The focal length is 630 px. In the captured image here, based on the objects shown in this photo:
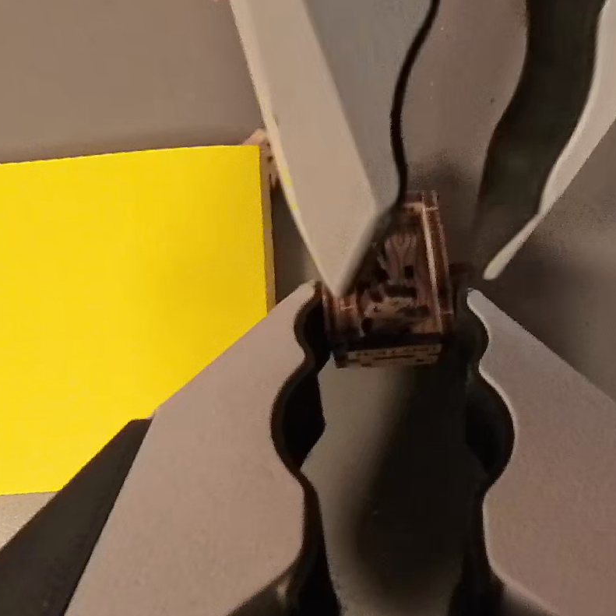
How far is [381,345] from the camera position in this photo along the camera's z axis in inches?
5.03

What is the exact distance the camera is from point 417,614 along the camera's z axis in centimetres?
13.7

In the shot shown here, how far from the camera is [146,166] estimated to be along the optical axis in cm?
15.9

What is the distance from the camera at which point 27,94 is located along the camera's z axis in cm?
17.6

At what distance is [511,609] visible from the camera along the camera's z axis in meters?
0.064

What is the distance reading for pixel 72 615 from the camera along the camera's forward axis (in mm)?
69

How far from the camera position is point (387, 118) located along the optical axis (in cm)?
8.2

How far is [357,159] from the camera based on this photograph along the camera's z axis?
0.085 meters

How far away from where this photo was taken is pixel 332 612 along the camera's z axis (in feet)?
0.446
